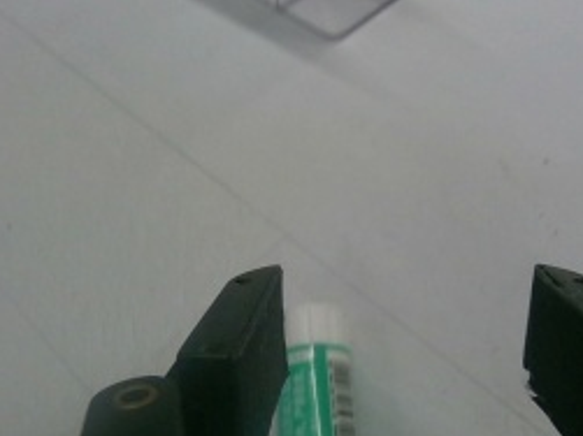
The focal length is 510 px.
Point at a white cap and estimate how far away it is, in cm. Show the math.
Pixel: (317, 321)
Edges: (317, 304), (317, 342)
Span in pixels = 342 - 304 = 38 px
Real span ≈ 1.2 cm
Depth = focal length * real span / span in pixels = 510 * 1.2 / 38 = 16.1 cm
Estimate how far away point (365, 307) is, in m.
0.191
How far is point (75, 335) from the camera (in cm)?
19.0
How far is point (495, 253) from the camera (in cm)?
20.0
